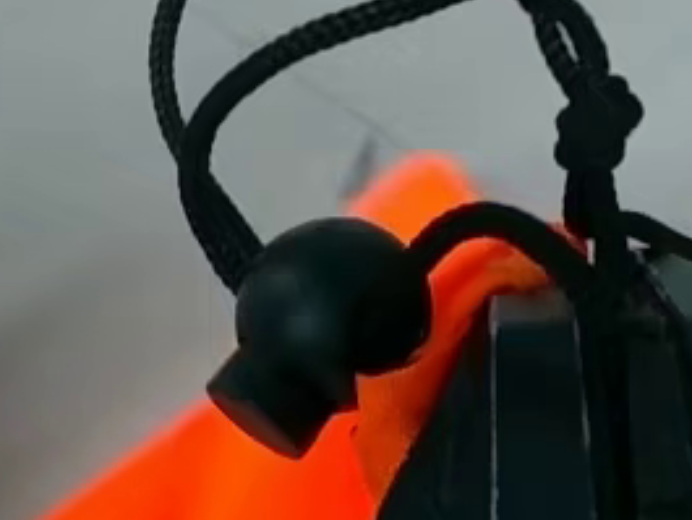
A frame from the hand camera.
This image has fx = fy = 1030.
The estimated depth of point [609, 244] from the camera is 9 cm.
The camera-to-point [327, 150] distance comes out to 31 cm.
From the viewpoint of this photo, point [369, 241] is 9 cm away.
